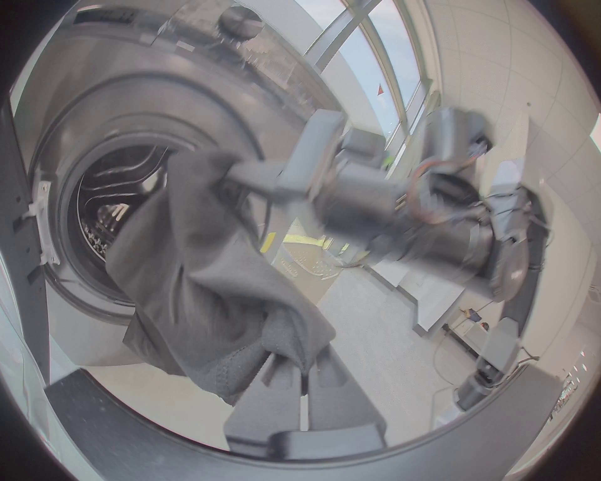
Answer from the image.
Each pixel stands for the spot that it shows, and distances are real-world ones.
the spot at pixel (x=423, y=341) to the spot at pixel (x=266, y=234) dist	1.9 m
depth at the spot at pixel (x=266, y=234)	0.4 m
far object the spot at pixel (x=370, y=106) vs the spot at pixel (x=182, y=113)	the spot at pixel (x=370, y=106)
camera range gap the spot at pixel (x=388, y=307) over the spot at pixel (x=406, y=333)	0.4 m
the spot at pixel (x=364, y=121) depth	1.2 m
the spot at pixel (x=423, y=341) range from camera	1.2 m
